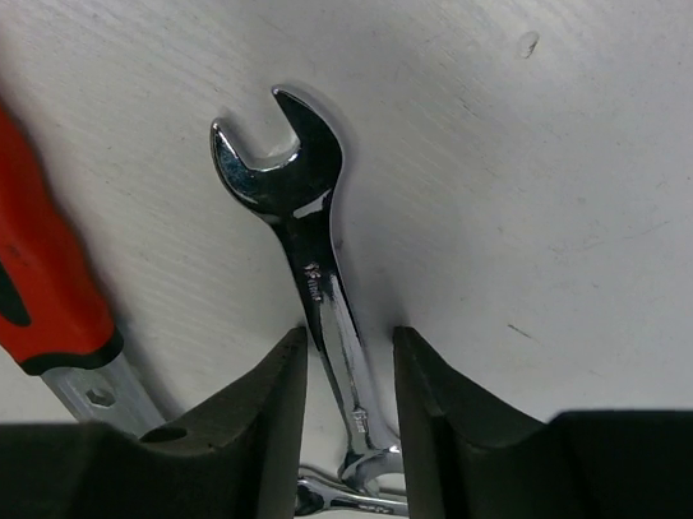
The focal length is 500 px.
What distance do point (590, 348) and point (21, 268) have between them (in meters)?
0.155

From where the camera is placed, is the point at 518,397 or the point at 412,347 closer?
the point at 412,347

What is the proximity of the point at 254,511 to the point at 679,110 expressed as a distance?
0.115m

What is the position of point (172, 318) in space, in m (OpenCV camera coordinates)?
(-0.049, 0.017, 0.142)

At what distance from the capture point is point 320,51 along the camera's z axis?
0.328 feet

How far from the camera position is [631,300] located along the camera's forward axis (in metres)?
0.140

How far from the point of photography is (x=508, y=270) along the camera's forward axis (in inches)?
5.25

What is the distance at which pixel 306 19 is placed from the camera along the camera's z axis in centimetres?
9.6

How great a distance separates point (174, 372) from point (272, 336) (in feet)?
0.116

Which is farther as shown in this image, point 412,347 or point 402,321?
point 402,321

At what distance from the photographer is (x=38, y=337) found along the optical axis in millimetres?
127

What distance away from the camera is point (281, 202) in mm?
117

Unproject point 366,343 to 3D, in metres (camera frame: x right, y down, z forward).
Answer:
(0.006, 0.025, 0.149)

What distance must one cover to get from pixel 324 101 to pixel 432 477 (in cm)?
7.6

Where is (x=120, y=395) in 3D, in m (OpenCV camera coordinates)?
(-0.066, 0.040, 0.147)

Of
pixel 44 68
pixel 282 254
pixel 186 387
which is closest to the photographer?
pixel 44 68

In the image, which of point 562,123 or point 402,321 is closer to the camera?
point 562,123

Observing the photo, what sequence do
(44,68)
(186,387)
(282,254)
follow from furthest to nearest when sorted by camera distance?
1. (186,387)
2. (282,254)
3. (44,68)

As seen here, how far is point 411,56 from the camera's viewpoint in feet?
0.330

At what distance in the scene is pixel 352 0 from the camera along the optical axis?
0.094m

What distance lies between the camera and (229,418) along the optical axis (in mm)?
80

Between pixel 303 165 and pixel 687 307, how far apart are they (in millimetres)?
118

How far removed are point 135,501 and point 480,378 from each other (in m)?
0.135
